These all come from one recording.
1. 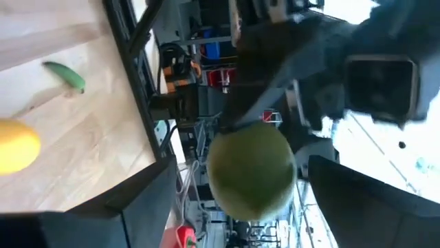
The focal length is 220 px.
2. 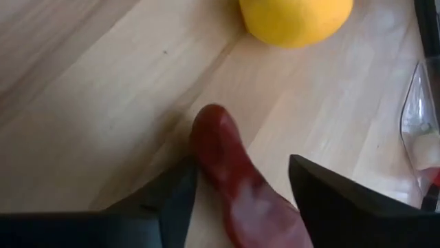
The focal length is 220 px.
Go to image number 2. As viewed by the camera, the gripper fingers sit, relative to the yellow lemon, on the left.
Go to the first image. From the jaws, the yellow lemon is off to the left as seen in the photo.
